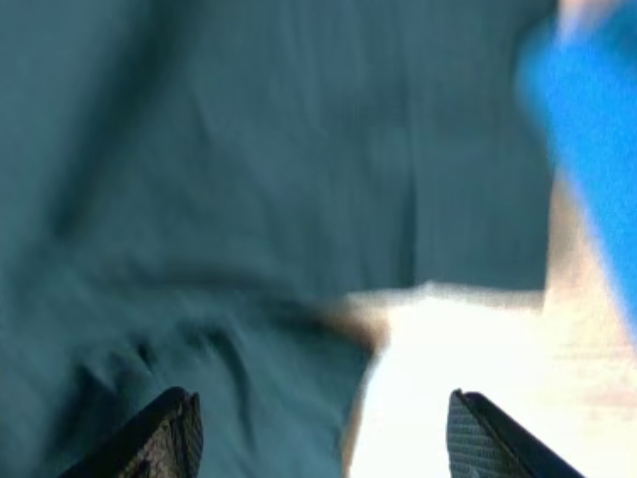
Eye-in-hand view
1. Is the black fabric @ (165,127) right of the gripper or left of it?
left
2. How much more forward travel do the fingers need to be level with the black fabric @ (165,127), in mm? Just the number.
177
